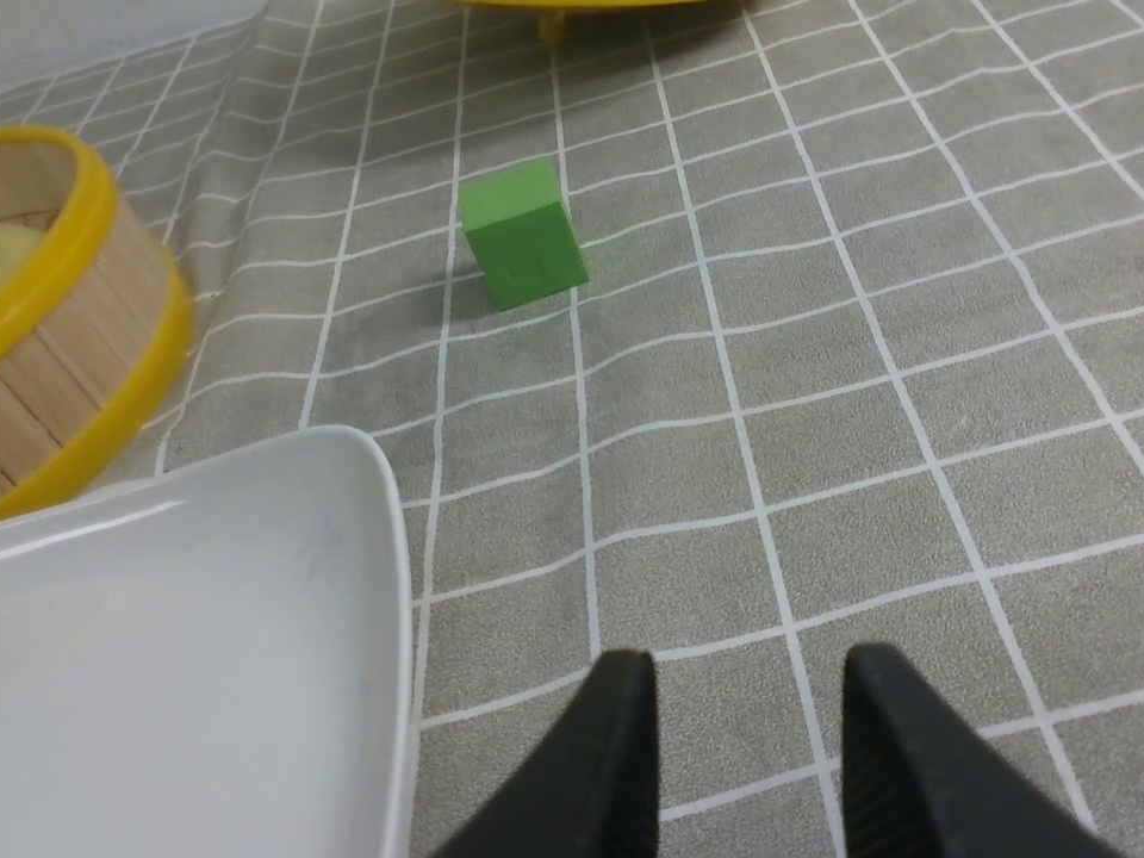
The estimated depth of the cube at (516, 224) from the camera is 15 in.
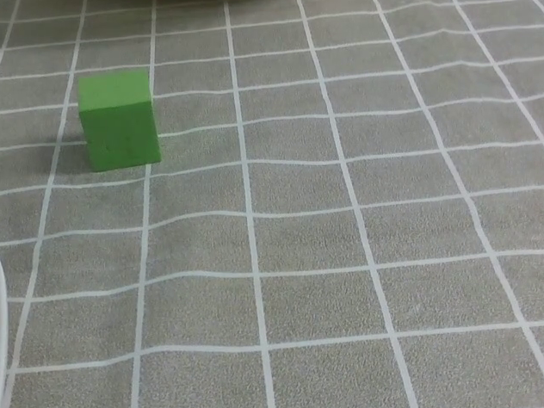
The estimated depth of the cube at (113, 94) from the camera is 15 in.
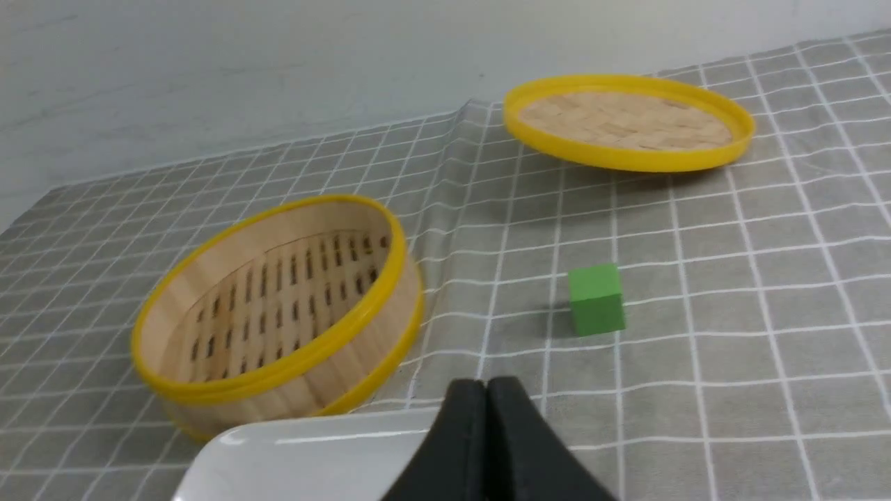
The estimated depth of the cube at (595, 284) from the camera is 18 in.
